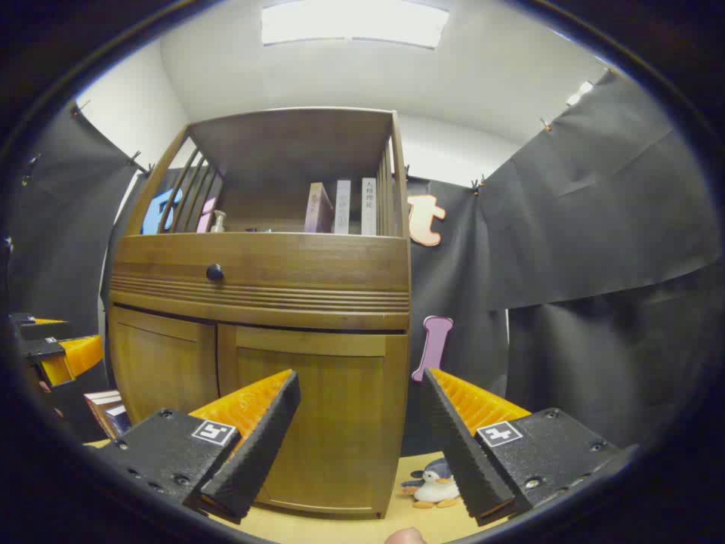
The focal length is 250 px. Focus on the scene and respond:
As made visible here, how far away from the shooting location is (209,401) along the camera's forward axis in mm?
268

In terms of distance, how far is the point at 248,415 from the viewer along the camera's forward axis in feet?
0.274

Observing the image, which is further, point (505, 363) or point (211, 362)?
point (505, 363)

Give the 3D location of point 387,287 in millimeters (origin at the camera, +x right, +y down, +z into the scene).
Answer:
(35, 24, 333)

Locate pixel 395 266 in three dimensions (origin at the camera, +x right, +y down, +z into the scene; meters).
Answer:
(0.047, -0.009, 0.343)

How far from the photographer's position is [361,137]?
0.618 meters

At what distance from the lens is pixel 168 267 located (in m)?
0.313

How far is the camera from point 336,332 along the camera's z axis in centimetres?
31.4

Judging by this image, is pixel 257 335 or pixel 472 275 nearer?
pixel 257 335

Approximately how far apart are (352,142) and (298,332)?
0.634 metres

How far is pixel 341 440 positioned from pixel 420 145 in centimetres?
164.2

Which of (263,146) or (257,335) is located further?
(263,146)

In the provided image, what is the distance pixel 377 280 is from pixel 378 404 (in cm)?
20.0

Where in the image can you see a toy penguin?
[433, 483]

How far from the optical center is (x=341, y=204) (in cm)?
63.5

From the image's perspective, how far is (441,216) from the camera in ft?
3.619

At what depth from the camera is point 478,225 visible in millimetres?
1117

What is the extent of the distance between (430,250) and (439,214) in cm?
21.9
